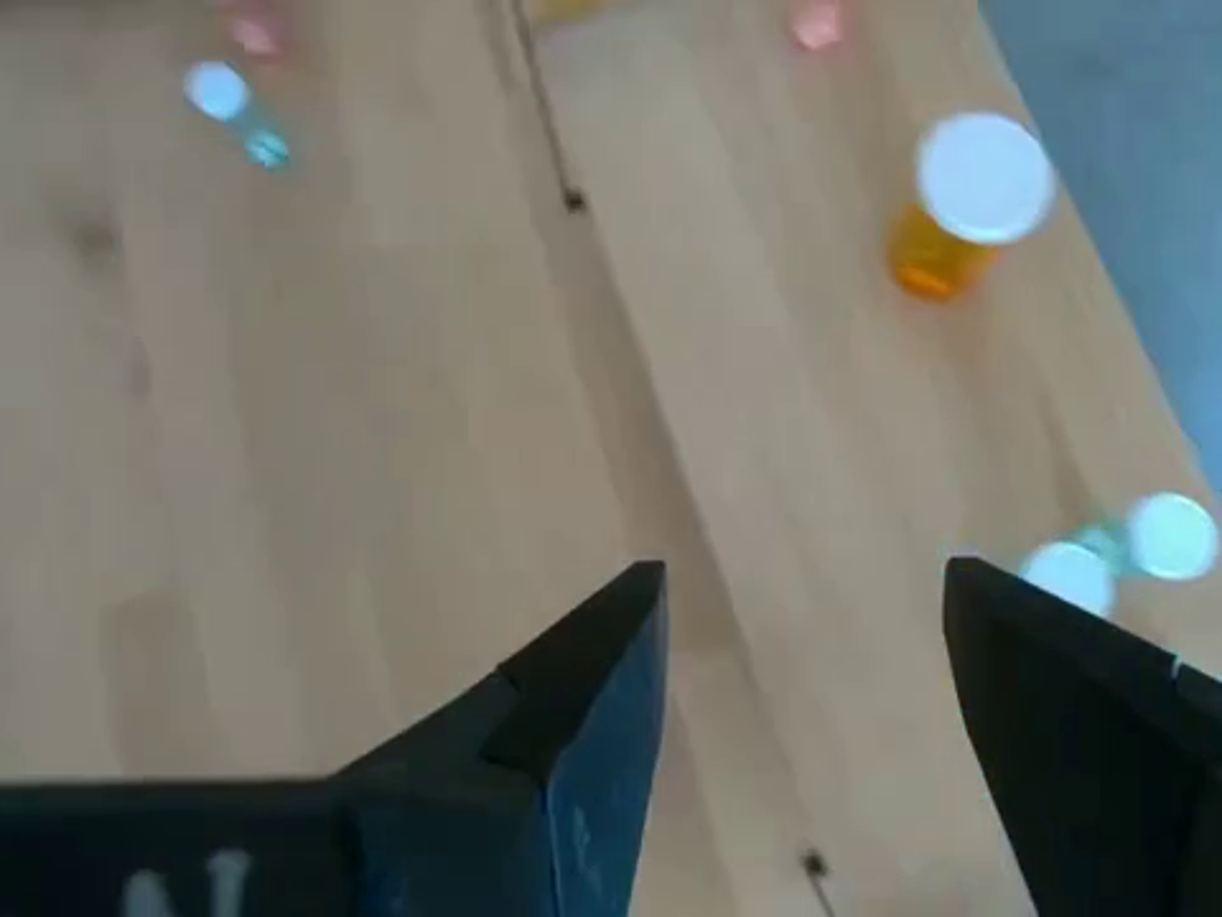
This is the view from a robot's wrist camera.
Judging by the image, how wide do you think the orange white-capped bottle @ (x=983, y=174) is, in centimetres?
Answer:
4.0 cm
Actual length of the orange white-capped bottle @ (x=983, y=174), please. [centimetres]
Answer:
7.3 cm
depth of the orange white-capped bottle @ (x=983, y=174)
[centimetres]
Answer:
27.3 cm
